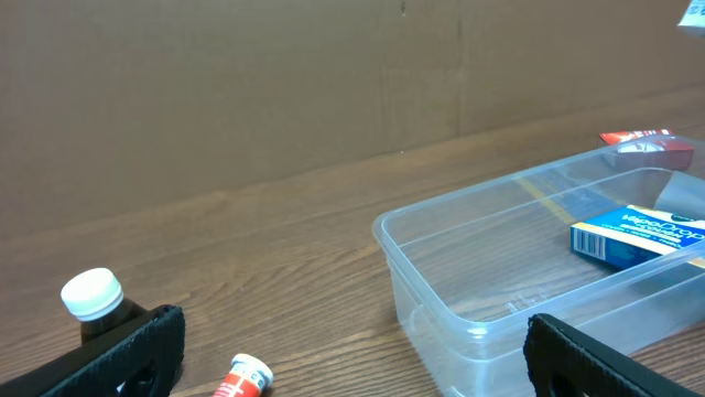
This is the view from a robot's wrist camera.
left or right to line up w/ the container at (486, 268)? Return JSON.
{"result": "right"}

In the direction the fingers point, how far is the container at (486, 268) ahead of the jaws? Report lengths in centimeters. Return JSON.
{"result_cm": 21.3}

